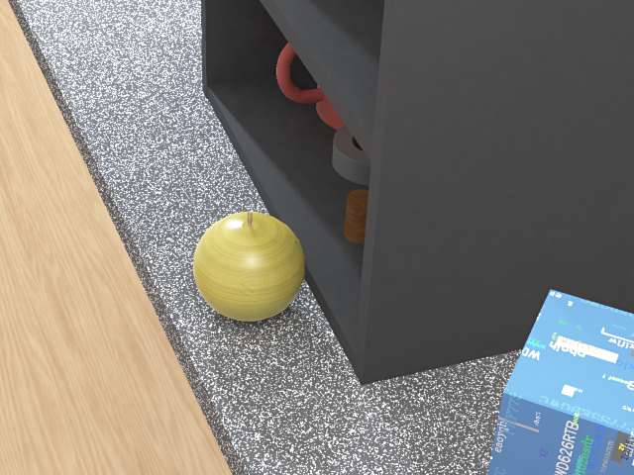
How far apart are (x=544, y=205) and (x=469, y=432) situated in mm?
137

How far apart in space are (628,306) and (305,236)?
0.705 ft

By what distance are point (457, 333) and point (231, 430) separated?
5.77 inches

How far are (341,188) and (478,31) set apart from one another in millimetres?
280

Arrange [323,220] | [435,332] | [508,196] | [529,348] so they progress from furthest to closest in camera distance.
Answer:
[323,220] → [435,332] → [508,196] → [529,348]

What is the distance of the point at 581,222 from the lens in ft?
2.293

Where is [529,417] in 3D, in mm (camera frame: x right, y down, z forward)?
(79, 67, 449)

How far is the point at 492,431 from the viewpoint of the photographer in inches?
27.24

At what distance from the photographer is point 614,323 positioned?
480 mm

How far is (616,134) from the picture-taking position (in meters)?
0.666

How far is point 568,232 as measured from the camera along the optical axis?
0.700 m

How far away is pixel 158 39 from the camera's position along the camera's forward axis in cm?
104.7

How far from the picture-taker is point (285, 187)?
85.5 cm

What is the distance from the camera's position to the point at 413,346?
0.713 m

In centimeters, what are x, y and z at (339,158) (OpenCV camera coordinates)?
(1.6, -5.6, 86.4)

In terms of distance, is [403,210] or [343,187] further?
[343,187]

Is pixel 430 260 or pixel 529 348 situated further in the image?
pixel 430 260
